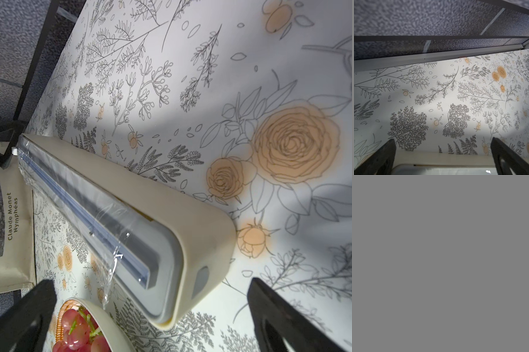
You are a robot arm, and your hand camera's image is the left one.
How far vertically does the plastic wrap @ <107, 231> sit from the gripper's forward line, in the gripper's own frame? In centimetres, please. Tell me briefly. 0.1 cm up in the wrist view.
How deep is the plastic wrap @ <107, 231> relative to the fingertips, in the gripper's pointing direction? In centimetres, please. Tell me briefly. Around 3.7 cm to go.
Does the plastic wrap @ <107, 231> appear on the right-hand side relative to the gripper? No
